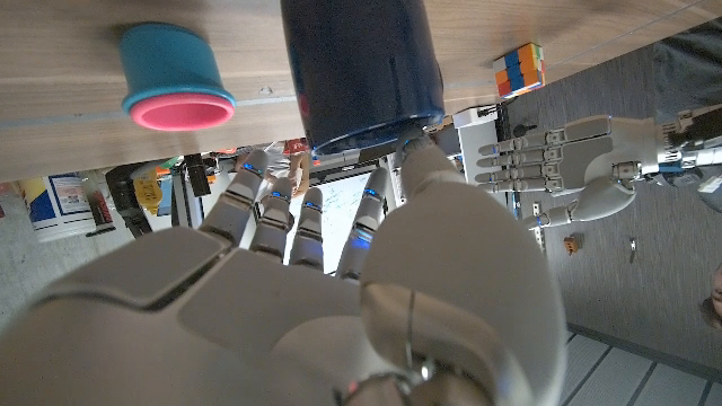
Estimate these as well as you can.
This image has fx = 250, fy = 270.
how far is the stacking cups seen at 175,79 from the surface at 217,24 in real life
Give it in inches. ~2.0 inches
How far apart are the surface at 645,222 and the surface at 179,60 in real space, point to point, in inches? ~88.5 inches
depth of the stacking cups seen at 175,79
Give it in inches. ~6.4 inches
